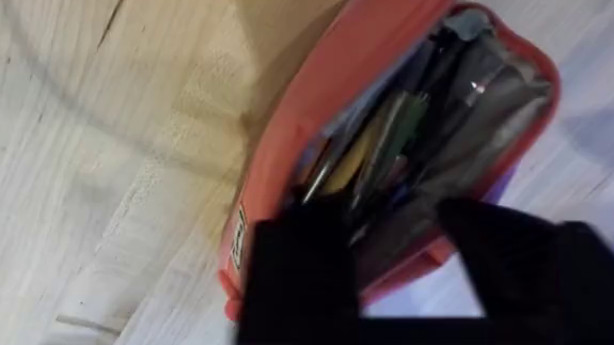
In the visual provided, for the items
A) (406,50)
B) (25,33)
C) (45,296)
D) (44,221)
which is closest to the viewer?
(406,50)

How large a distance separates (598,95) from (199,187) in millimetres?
269

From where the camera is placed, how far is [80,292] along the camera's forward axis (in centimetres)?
27.1

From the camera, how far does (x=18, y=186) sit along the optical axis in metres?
0.231

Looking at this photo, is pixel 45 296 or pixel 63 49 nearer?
pixel 63 49

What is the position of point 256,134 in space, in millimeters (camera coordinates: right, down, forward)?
(-31, -23, 238)

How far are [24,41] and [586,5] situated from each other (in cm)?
31.1

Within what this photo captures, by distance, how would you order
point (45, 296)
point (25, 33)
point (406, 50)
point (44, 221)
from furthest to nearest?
point (45, 296)
point (44, 221)
point (25, 33)
point (406, 50)

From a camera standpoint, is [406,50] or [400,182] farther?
[400,182]

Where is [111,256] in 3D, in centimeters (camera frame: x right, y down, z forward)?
(-13.3, 5.7, 26.2)

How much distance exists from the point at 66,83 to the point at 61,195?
0.071m

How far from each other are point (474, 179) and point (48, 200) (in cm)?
24.5

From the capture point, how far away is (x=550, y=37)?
0.238 metres

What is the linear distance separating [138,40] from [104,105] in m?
0.042

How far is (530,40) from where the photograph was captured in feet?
0.776

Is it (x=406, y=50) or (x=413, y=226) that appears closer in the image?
(x=406, y=50)

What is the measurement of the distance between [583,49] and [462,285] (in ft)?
0.632

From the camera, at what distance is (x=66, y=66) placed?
0.206 m

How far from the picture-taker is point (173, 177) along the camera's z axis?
0.243m

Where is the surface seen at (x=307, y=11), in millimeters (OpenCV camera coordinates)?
(0, -86, 211)

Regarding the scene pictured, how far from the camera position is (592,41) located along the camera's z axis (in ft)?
0.796

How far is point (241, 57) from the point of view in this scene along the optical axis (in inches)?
8.52

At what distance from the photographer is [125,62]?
0.209 meters
